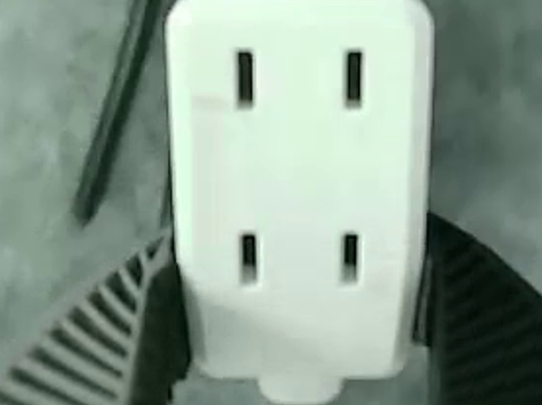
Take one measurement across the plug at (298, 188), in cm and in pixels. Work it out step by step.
Physical size ≈ 2.9 cm
Edges: (173, 188), (427, 188)
Size in the image = 427 - 173 = 254 px
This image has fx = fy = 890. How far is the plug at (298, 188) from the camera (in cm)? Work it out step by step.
Depth = focal length · physical size / size in the image = 890 · 2.9 / 254 = 10.2 cm
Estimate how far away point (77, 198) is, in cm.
12.7
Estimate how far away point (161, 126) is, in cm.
12.5
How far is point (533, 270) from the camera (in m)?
0.135
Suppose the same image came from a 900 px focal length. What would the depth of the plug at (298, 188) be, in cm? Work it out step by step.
Depth = focal length · physical size / size in the image = 900 · 2.9 / 254 = 10.3 cm
